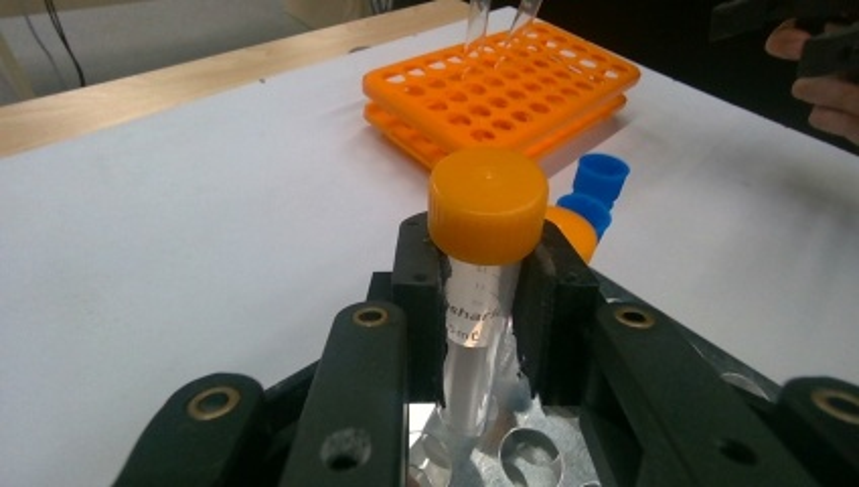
Q1. narrower than 3 cm, the blue cap at column 604, row 171? (Y/N)
A1. Y

Q2. How far is the orange rack at column 513, row 96 from me, looking through this camera, in centimeters? No need to be exact.
A2. 35 cm

